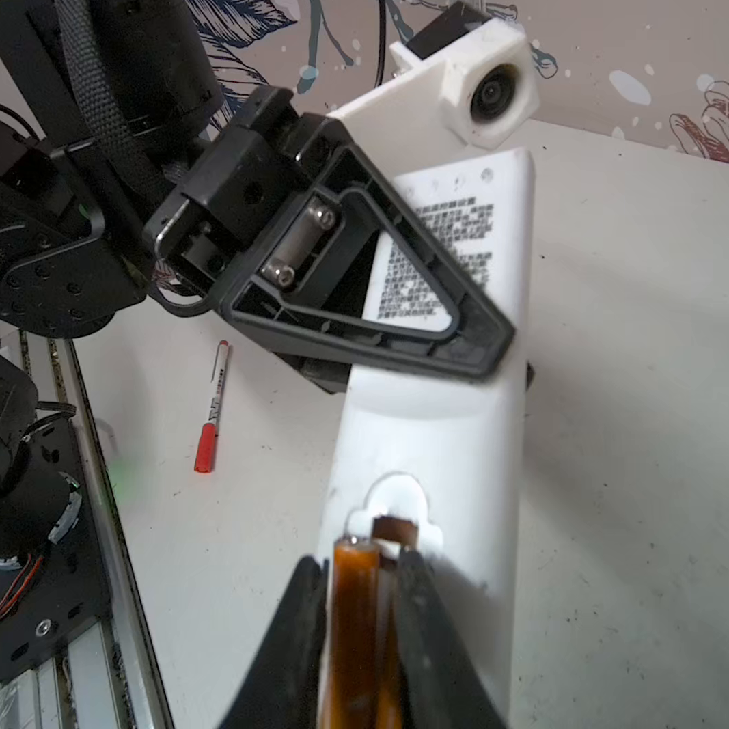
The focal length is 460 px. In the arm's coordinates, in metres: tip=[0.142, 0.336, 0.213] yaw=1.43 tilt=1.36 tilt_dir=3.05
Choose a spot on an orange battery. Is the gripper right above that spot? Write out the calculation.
Orange battery: pixel (351, 620)
Where the gripper would land: (355, 575)
Gap right in the picture ≈ -0.001 m
Gap up in the picture ≈ -0.008 m
Picture right, in the arm's axes = (cos(yaw), sin(yaw)) = (cos(1.43), sin(1.43)) = (0.140, 0.990)
Picture up, in the arm's axes = (-sin(yaw), cos(yaw)) = (-0.990, 0.140)
Move = gap right × picture right + gap up × picture up = -0.001 × (0.140, 0.990) + (-0.008) × (-0.990, 0.140) = (0.008, -0.002) m
New position = tip + move = (0.142, 0.336) + (0.008, -0.002) = (0.150, 0.334) m
Length of the move = √(0.008² + (-0.002)²) = 0.008 m
Lined up (within 0.02 m)? 0.008 < 0.02, so yes
